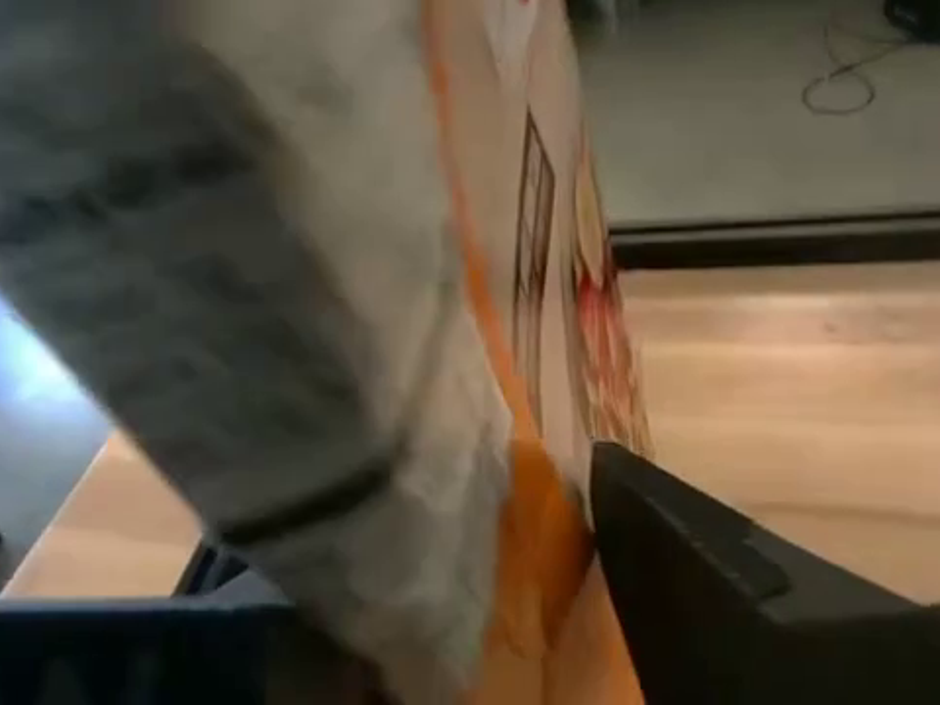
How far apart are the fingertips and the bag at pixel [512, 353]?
38 mm
